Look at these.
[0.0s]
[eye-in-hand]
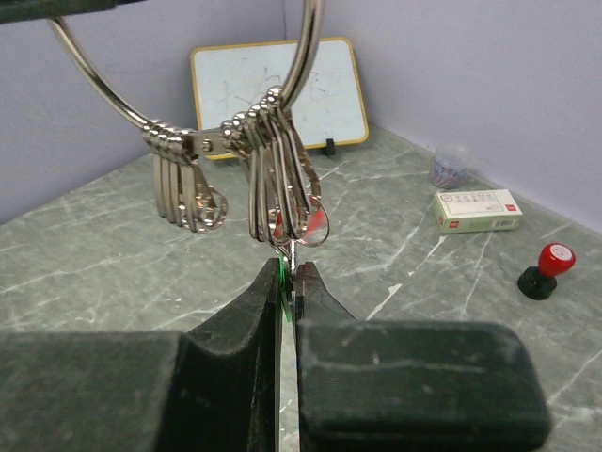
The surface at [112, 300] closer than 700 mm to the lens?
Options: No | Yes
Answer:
Yes
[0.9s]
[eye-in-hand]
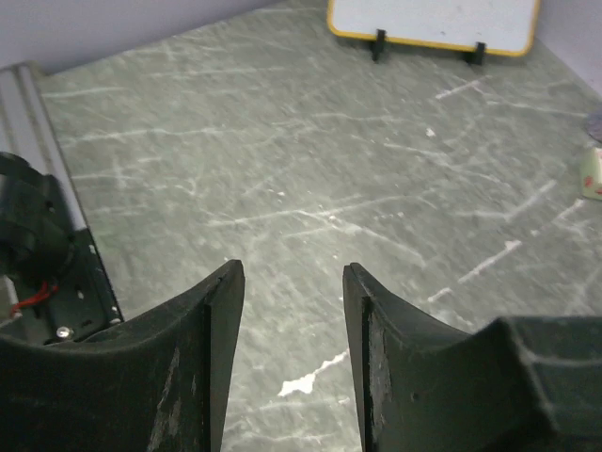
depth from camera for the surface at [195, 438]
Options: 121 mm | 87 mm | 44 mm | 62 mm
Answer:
87 mm
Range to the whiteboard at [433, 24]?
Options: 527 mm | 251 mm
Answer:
527 mm
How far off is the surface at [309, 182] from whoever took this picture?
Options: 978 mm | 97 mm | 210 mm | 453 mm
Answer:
453 mm
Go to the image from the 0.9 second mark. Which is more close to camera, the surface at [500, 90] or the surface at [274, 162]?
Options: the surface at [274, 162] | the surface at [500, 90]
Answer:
the surface at [274, 162]
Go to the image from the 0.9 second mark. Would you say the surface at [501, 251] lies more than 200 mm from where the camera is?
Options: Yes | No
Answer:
Yes
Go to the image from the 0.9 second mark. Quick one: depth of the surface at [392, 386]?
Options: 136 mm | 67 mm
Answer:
67 mm
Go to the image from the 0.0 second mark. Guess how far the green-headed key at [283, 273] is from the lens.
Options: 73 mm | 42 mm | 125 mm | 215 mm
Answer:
125 mm
